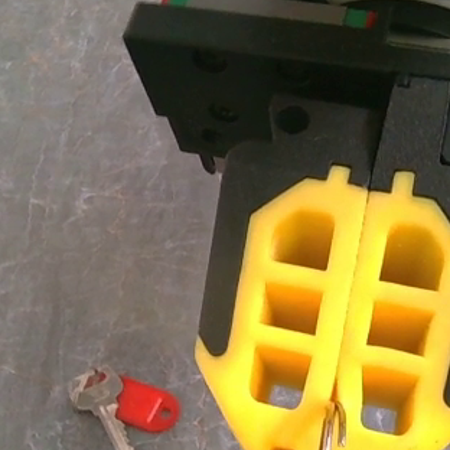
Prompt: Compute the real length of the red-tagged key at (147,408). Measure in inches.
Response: I make the red-tagged key at (147,408) about 1.3in.

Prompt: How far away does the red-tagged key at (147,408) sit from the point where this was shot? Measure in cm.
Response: Roughly 27.9cm from the viewpoint.

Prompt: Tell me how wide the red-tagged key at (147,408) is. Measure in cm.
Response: 2.1cm or so.

